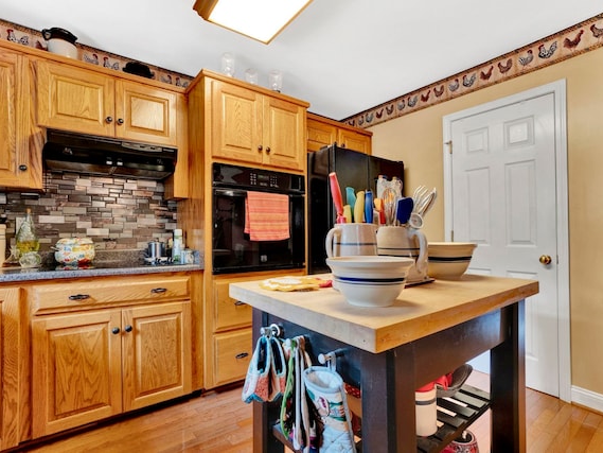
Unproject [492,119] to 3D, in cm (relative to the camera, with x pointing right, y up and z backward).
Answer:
(148, 83, -241)

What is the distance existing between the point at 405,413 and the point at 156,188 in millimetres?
2406

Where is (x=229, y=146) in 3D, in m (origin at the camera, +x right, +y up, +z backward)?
(-0.50, 0.56, -2.18)

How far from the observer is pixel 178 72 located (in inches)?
102

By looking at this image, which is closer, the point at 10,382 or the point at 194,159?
the point at 10,382

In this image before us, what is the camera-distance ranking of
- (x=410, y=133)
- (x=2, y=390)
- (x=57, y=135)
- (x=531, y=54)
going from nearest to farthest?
1. (x=2, y=390)
2. (x=57, y=135)
3. (x=531, y=54)
4. (x=410, y=133)

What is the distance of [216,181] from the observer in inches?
82.8

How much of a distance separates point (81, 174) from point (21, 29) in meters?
0.96

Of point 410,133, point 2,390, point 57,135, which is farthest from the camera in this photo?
point 410,133

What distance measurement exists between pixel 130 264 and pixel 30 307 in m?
0.68

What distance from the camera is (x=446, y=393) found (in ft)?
3.28

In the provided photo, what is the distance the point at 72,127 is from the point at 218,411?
1.96m

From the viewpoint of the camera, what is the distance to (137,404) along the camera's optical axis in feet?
6.00

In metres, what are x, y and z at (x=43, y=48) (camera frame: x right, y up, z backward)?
(-1.73, 1.20, -2.09)

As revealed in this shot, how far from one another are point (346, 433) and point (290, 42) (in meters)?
2.29

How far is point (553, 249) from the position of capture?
6.82 feet

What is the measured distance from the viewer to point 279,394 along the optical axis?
827mm

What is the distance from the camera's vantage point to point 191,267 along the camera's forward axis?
6.67ft

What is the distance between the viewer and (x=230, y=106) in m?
2.19

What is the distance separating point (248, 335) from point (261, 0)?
2.02 m

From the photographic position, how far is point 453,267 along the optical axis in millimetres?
1033

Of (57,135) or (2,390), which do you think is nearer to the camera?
(2,390)

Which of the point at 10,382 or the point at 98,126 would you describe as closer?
the point at 10,382
